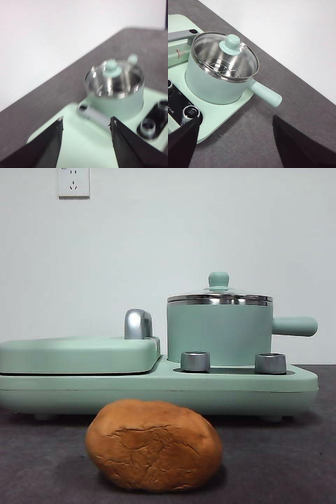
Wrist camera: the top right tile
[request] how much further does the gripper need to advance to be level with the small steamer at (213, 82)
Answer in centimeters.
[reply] 18.9
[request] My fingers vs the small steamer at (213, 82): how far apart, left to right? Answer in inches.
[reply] 1.8 to the left
